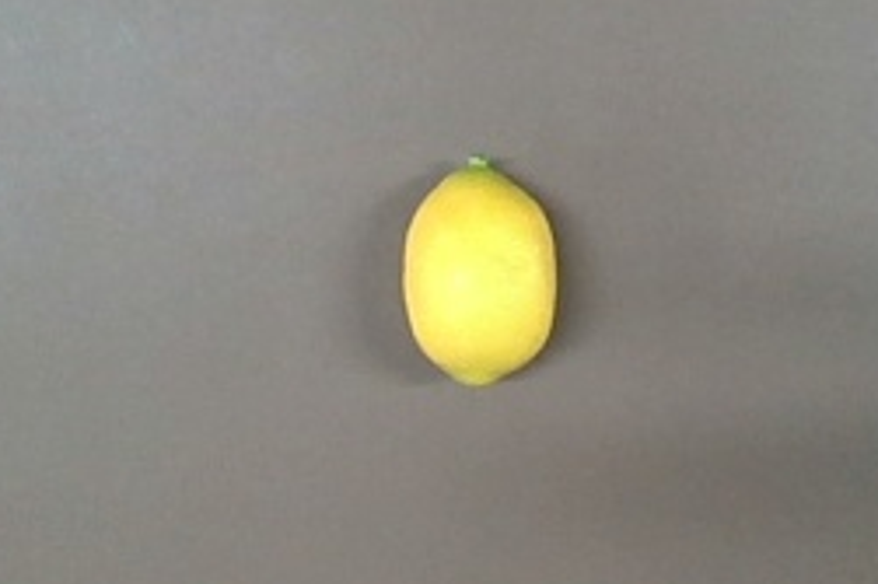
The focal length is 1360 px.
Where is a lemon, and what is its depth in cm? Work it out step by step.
Position in the image: (480, 246)
Opposite edges: (479, 159), (479, 382)
Apparent size = 382 - 159 = 223 px
Physical size ≈ 9.3 cm
Depth = focal length · physical size / apparent size = 1360 · 9.3 / 223 = 56.7 cm
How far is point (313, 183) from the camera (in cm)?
58.9
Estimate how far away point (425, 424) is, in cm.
59.8
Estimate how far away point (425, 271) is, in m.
0.545
